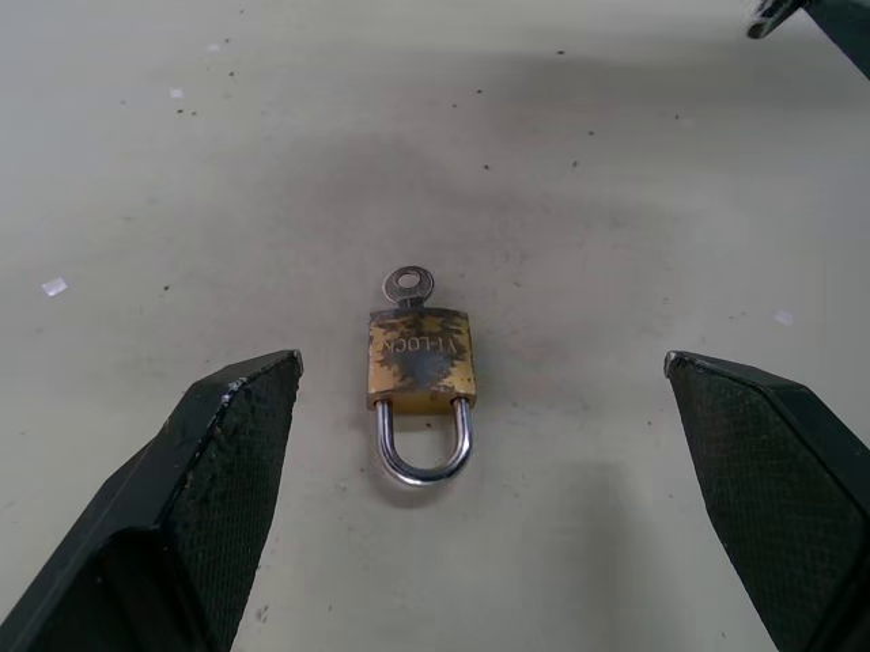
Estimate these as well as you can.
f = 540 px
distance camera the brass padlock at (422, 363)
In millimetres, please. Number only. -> 116
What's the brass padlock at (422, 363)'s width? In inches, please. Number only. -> 0.9
